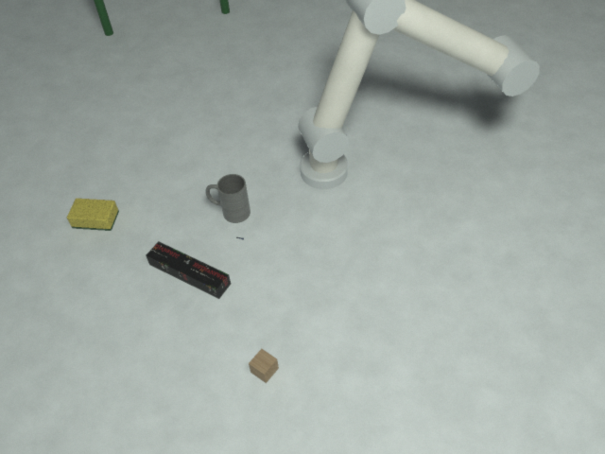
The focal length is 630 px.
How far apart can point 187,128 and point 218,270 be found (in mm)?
525

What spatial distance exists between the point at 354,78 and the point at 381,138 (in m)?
0.339

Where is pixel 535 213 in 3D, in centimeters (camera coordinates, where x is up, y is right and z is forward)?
(3.3, 55.7, 147.8)

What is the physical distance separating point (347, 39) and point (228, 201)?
448mm

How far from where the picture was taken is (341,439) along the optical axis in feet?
3.798

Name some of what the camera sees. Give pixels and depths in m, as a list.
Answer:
- box (188,270): 1.373 m
- mug (232,203): 1.447 m
- block (264,365): 1.217 m
- sponge (93,214): 1.485 m

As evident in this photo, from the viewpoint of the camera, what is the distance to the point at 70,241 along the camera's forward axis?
148.8 cm

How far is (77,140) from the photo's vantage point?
1.711m

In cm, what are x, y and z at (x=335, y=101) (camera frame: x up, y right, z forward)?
(27.9, 7.3, 139.1)

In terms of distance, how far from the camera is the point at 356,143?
1.657m

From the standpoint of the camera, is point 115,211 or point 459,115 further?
point 459,115

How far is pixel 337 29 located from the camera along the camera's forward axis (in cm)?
199.2

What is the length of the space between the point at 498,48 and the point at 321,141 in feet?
1.418

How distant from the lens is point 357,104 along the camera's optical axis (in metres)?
1.757

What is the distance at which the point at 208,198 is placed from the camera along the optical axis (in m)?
1.498

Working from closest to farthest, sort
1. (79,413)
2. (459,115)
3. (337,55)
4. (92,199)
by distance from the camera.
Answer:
(79,413) → (337,55) → (92,199) → (459,115)

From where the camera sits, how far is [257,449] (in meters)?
1.154
